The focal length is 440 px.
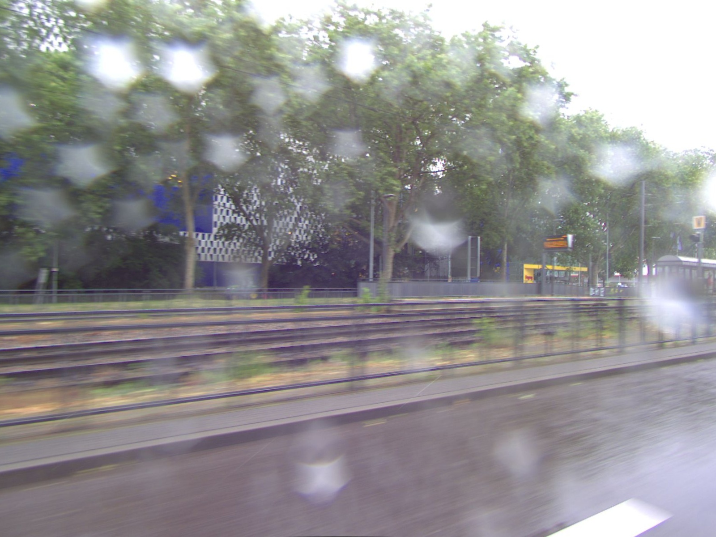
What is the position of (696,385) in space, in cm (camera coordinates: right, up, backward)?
(1127, -377, -1513)

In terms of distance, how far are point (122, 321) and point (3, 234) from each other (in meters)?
28.0

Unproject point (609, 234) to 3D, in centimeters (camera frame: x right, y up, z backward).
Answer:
(2925, 375, -5248)

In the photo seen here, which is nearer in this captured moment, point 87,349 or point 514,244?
point 87,349

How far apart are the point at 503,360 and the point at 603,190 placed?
160 feet

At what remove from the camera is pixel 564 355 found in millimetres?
7238

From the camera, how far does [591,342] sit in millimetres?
8710

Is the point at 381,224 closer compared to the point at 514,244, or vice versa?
the point at 381,224

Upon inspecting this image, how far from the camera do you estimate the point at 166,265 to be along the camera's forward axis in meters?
33.2

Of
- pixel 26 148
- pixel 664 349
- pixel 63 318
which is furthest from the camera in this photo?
pixel 26 148

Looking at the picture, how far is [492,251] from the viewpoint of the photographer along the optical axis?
6356 cm

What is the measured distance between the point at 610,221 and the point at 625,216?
9868 millimetres

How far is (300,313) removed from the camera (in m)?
15.2

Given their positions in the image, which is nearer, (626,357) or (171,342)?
(626,357)

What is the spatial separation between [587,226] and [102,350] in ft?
160

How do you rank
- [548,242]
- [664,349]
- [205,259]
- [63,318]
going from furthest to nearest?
[205,259]
[548,242]
[63,318]
[664,349]

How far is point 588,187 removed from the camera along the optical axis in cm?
3896

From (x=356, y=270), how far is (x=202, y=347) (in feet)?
131

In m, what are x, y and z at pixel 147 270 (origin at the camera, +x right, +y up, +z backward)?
(-16.87, -0.10, -34.54)

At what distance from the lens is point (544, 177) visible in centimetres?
3429

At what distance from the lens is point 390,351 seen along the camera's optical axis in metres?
8.24

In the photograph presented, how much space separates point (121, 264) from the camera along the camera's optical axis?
118ft

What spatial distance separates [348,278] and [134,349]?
1396 inches
